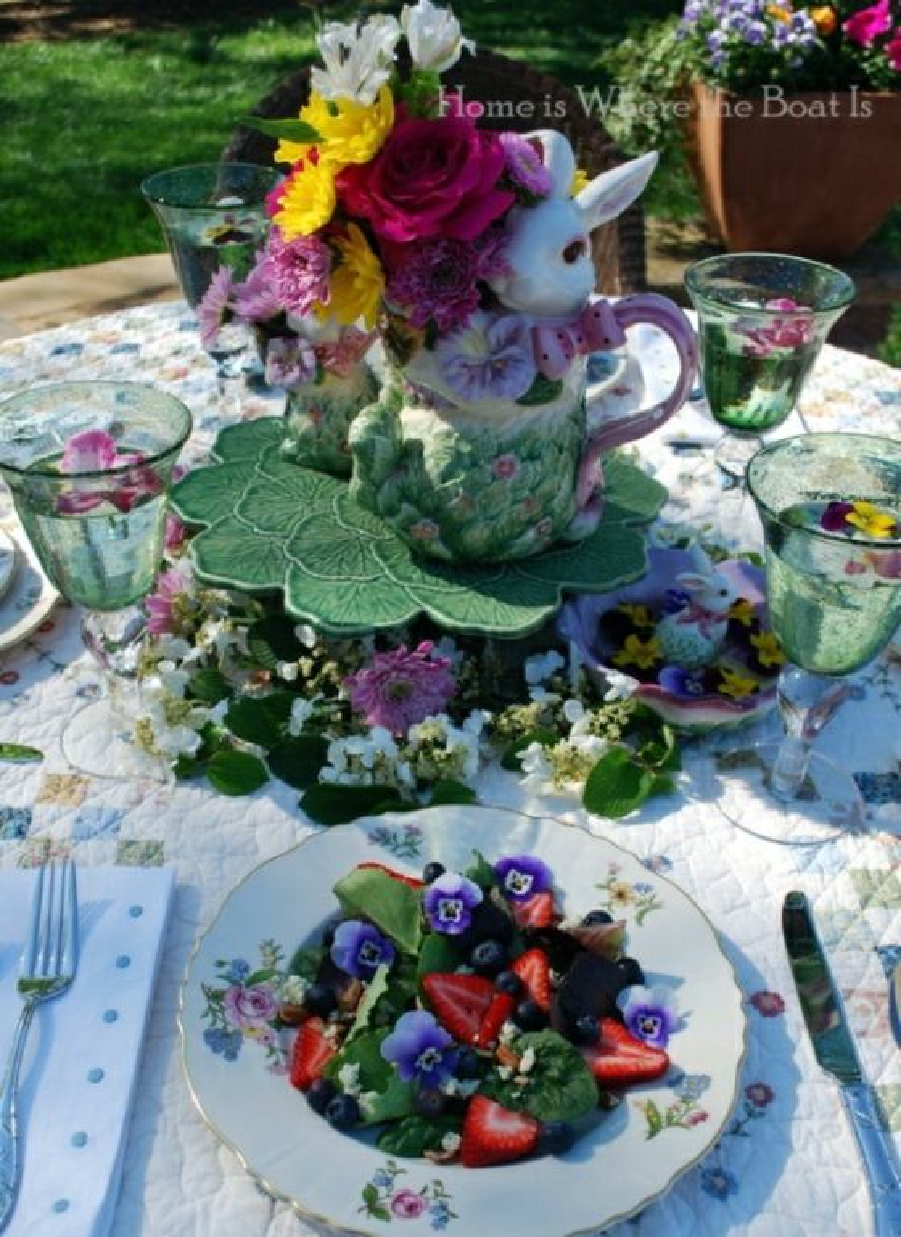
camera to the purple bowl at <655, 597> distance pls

1132 mm

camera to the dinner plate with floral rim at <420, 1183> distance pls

824 mm

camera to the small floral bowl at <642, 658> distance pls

1074 mm

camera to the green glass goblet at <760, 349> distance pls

1176 mm

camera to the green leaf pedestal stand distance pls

1104 mm

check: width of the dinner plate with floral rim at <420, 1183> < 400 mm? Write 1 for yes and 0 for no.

1

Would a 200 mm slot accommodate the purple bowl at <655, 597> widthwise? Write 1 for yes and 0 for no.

1

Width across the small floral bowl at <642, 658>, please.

127 mm

